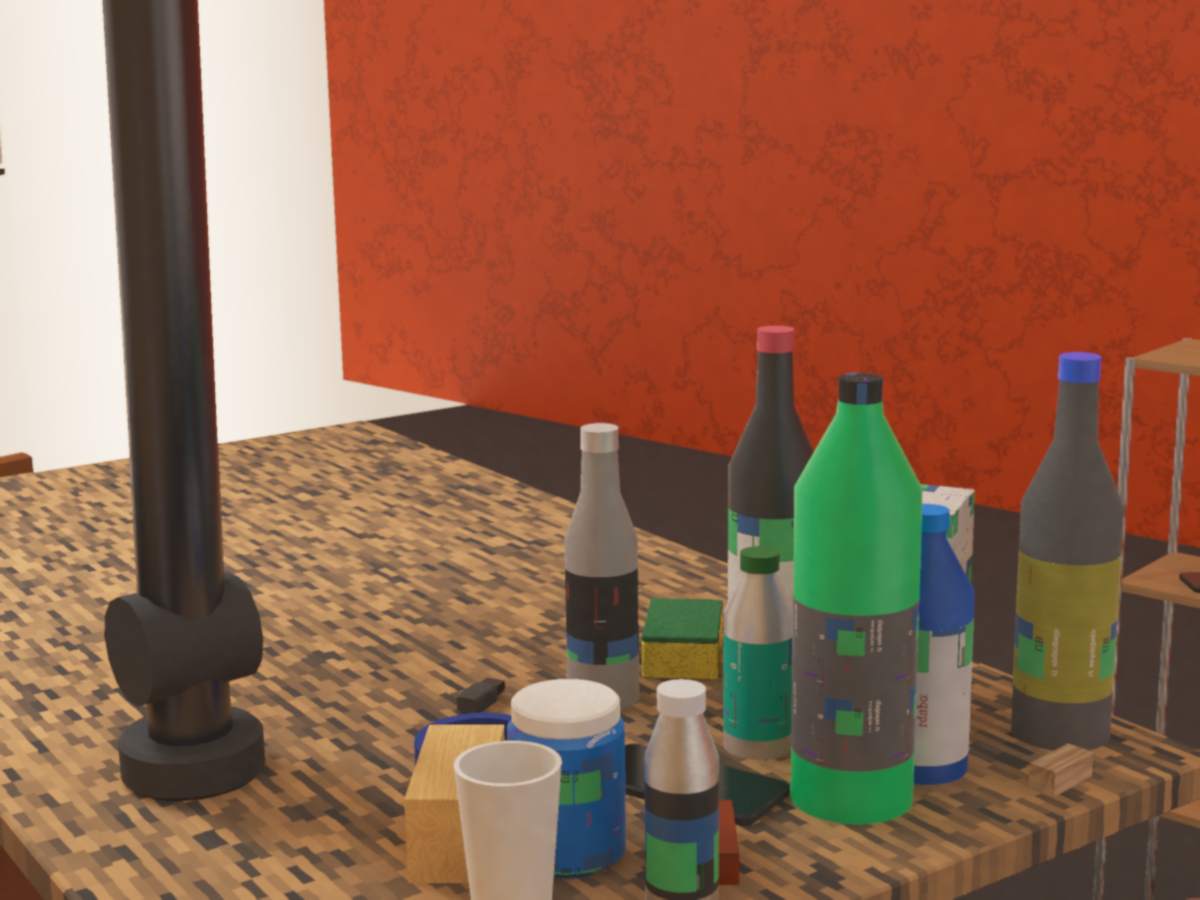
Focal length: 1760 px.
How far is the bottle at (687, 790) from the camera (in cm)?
108.5
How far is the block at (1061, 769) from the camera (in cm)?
135.8
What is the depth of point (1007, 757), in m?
1.338
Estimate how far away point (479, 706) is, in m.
1.431
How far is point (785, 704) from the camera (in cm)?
133.7
